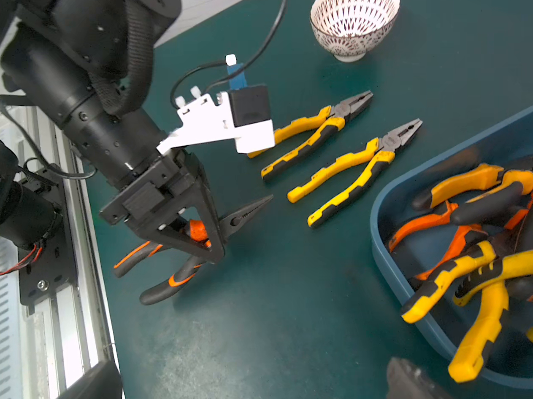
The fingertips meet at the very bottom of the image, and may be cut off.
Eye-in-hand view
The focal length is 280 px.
Input: Relative to the gripper, how far over to the left or right is the heaped pliers at (x=328, y=121)?
a) left by 105 millimeters b) right by 105 millimeters
Output: b)
Input: Whether the black handle at (x=472, y=212) is to the gripper's right.
a) No b) Yes
Output: b)
